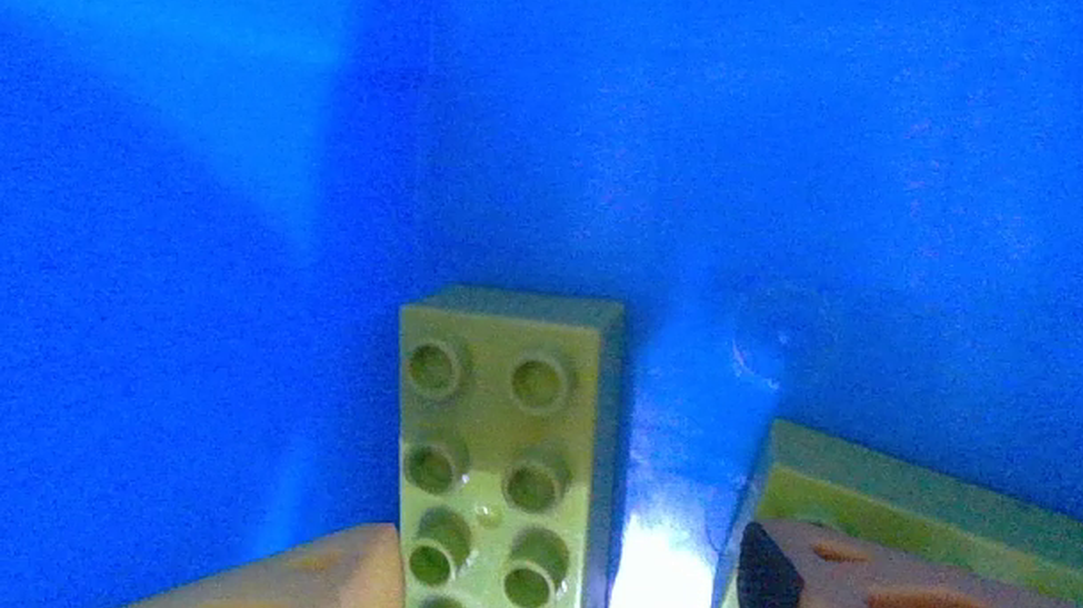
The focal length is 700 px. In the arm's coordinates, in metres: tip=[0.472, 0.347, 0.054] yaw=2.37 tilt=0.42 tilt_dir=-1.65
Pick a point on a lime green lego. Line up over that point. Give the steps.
Lime green lego: pixel (843, 486)
Going straight down, the gripper lands at: (586, 534)
Offset right in the picture ≈ 0.034 m
Offset up in the picture ≈ 0.009 m
Picture right, in the arm's axes = (cos(yaw), sin(yaw)) = (cos(2.37), sin(2.37)) = (-0.717, 0.697)
Picture up, in the arm's axes = (-sin(yaw), cos(yaw)) = (-0.697, -0.717)
Move = offset right * picture right + offset up * picture up = 0.034 * (-0.717, 0.697) + 0.009 * (-0.697, -0.717) = (-0.031, 0.017) m
New position = tip + move = (0.472, 0.347) + (-0.031, 0.017) = (0.441, 0.364) m
Length of the move = sqrt((-0.031)^2 + 0.017^2) = 0.035 m
Lined up already (within 0.02 m)? 0.035 >= 0.02, so no
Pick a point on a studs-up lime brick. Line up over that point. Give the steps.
Studs-up lime brick: pixel (507, 374)
Going straight down, the gripper lands at: (586, 534)
Offset right in the picture ≈ -0.010 m
Offset up in the picture ≈ 0.023 m
Picture right, in the arm's axes = (cos(yaw), sin(yaw)) = (cos(2.37), sin(2.37)) = (-0.717, 0.697)
Picture up, in the arm's axes = (-sin(yaw), cos(yaw)) = (-0.697, -0.717)
Move = offset right * picture right + offset up * picture up = -0.010 * (-0.717, 0.697) + 0.023 * (-0.697, -0.717) = (-0.009, -0.023) m
New position = tip + move = (0.472, 0.347) + (-0.009, -0.023) = (0.463, 0.324) m
Length of the move = sqrt((-0.009)^2 + (-0.023)^2) = 0.025 m
Lined up already (within 0.02 m)? 0.025 >= 0.02, so no
